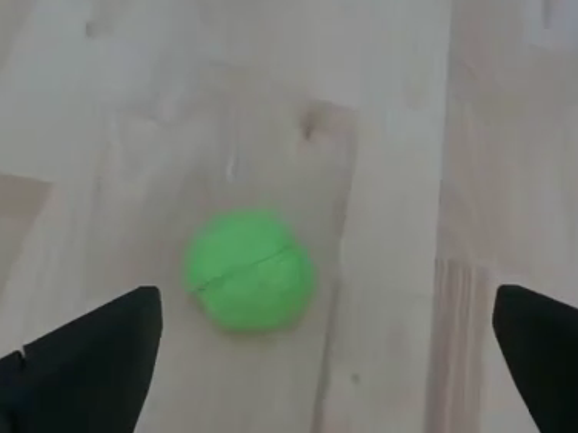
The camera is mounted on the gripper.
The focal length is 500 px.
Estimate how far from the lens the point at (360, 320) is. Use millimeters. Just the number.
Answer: 225
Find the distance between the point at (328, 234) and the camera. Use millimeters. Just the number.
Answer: 241
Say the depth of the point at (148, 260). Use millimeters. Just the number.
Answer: 224
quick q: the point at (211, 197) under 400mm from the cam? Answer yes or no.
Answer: yes
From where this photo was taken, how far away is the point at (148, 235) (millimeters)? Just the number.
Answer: 229
